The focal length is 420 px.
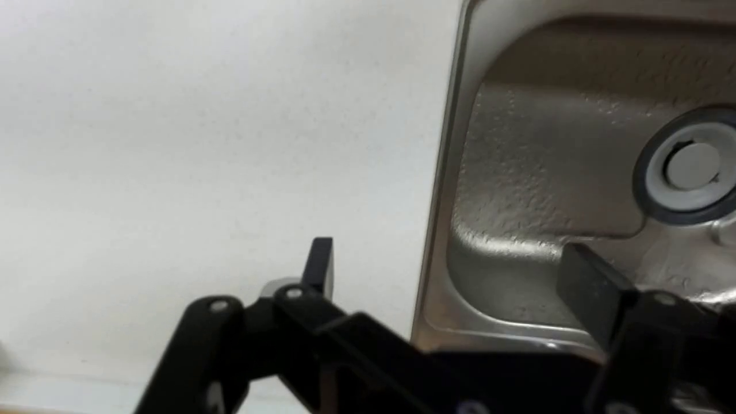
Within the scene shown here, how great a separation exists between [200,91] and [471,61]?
0.264m

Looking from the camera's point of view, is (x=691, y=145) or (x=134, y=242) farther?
(x=691, y=145)

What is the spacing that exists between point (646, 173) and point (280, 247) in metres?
0.534

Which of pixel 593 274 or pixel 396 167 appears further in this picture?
pixel 396 167

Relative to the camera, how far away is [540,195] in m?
0.640

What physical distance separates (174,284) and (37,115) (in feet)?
0.749

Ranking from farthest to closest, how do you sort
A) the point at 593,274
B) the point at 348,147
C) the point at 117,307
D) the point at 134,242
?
the point at 117,307
the point at 134,242
the point at 348,147
the point at 593,274

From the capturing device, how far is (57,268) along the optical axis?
1.678ft

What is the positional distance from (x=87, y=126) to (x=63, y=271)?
196mm

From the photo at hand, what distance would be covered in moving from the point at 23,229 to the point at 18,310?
0.418 ft

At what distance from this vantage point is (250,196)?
457mm

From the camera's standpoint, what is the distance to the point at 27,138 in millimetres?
446

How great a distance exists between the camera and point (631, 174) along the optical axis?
623mm

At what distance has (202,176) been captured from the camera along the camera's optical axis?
452 millimetres

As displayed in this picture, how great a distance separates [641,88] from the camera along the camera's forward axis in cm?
56.9

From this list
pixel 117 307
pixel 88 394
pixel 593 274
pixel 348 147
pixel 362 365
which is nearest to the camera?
pixel 362 365

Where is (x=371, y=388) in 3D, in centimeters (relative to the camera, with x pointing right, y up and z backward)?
(0.0, -3.5, -8.2)

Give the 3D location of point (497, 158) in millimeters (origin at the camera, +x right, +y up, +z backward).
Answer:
(188, 75, -621)

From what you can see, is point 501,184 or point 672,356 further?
point 501,184

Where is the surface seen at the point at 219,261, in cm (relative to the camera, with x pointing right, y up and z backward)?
(-17.5, -6.2, -49.3)

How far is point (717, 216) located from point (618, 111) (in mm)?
226

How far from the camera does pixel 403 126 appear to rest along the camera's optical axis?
1.366 feet

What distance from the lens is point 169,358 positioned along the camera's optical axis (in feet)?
0.289
